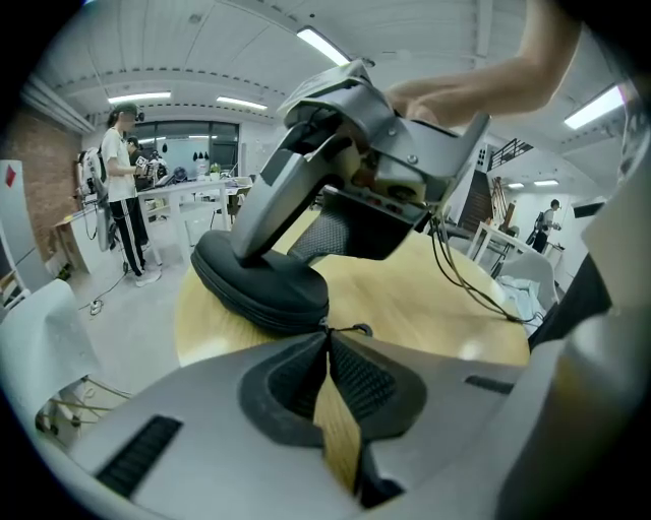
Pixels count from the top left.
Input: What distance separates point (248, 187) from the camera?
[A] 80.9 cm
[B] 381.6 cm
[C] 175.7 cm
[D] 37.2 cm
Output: [C] 175.7 cm
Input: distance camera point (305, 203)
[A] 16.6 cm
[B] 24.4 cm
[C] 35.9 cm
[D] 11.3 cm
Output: [D] 11.3 cm
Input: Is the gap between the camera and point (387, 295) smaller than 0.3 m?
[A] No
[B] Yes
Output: [B] Yes
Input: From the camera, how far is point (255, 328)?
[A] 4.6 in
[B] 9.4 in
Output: [A] 4.6 in
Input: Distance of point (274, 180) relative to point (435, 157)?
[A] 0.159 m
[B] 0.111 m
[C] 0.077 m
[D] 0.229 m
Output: [B] 0.111 m
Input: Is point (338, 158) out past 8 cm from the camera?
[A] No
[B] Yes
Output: [B] Yes
